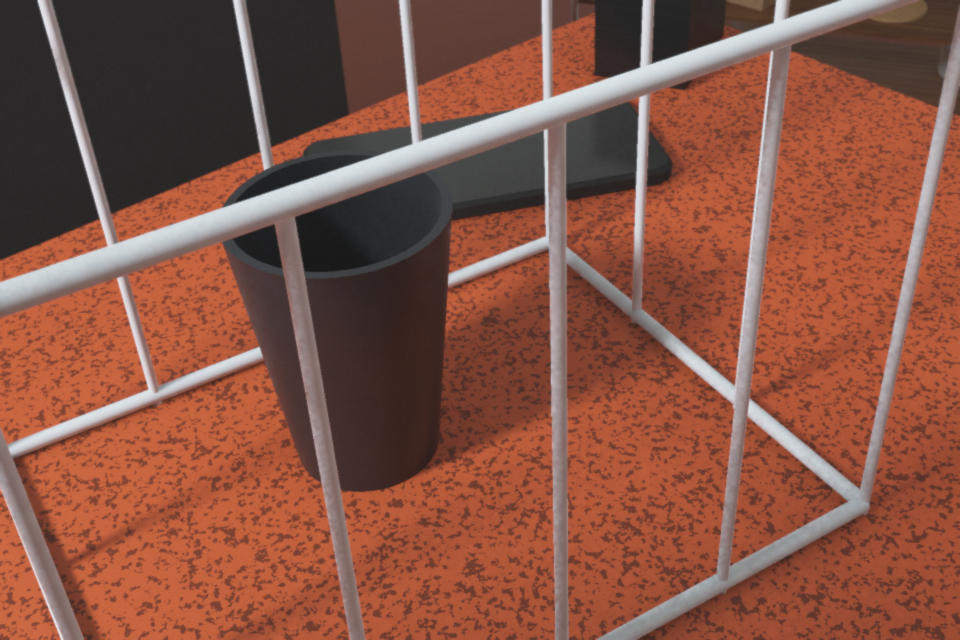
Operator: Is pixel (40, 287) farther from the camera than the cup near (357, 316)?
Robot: no
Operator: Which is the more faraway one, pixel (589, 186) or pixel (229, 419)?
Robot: Out of pixel (589, 186) and pixel (229, 419), the one further from the camera is pixel (589, 186).
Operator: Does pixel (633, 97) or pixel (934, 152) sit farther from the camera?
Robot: Of pixel (633, 97) and pixel (934, 152), the one sitting further away is pixel (934, 152).
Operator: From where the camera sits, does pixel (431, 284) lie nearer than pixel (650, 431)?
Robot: yes
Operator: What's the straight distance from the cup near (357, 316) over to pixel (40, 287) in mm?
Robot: The straight-line distance between the cup near (357, 316) and pixel (40, 287) is 154 mm.
